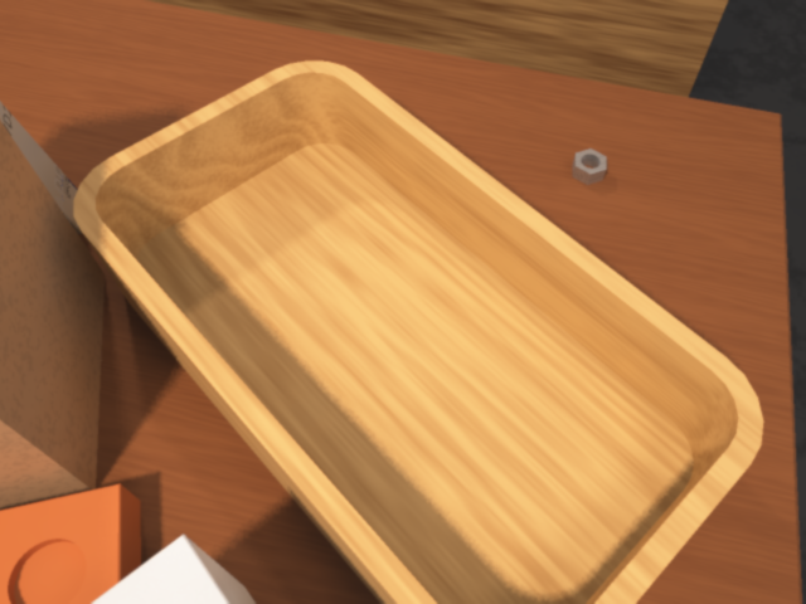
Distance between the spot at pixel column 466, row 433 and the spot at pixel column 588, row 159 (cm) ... 17
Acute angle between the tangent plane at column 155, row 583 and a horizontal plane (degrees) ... 0
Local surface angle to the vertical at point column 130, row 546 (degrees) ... 0
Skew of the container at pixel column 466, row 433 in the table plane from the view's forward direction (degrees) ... 40
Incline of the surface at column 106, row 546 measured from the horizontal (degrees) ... 0
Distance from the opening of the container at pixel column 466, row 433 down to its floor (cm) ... 5
